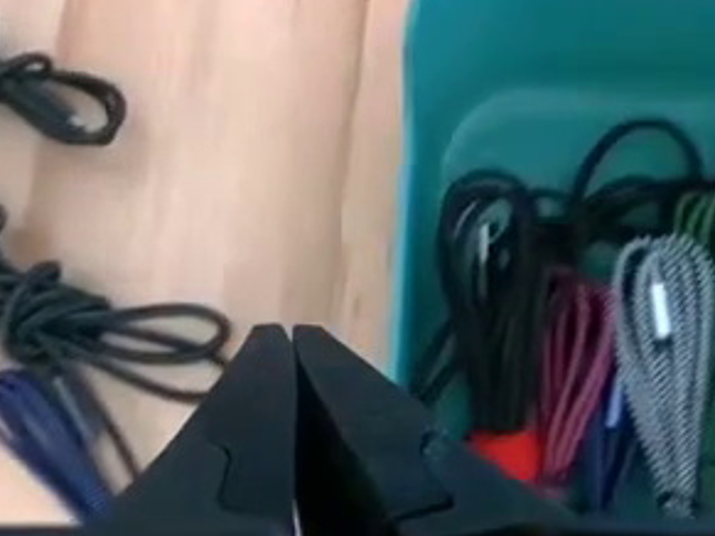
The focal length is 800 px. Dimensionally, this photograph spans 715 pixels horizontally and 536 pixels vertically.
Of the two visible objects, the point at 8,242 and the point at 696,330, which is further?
the point at 8,242

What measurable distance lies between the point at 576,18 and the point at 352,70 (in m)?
0.091

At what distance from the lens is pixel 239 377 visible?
8.7cm

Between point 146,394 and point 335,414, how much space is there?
25.9 cm

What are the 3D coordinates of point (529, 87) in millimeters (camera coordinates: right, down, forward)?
(67, -73, 335)

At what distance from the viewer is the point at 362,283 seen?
13.02 inches

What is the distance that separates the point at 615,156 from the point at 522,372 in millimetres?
101

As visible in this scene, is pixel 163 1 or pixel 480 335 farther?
pixel 163 1

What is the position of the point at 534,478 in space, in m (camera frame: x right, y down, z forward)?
(0.059, 0.072, 0.295)

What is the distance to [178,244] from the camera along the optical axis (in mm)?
332

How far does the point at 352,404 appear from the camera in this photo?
0.268 ft

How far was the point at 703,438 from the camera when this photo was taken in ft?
0.957

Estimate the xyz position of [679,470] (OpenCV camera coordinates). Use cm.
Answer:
(10.2, 6.5, 28.5)

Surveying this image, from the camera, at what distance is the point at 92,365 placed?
320 millimetres

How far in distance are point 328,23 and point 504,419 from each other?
178mm

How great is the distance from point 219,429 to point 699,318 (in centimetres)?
25.2

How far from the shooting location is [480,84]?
0.324 meters

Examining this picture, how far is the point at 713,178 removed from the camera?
0.331 metres

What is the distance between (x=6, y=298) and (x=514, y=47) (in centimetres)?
22.2

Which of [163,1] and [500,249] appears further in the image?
[163,1]

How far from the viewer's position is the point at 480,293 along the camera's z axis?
305 mm
